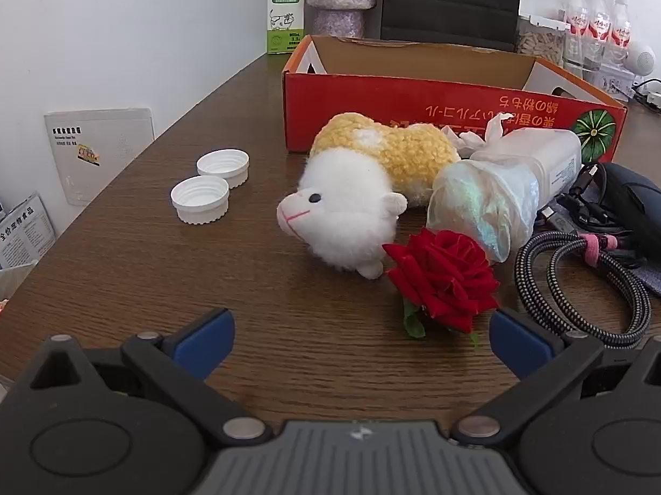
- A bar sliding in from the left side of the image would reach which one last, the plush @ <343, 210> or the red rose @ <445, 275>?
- The red rose
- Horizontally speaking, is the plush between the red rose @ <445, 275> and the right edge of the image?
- No
